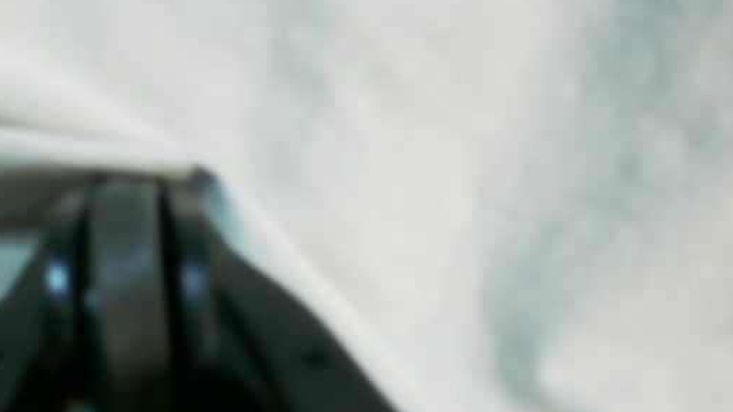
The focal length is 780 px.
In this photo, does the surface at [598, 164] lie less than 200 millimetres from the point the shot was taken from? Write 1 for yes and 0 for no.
1
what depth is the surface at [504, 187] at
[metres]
0.140 metres
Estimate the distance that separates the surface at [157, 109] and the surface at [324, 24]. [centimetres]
2.9 centimetres
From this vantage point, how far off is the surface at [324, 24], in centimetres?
12.7 centimetres
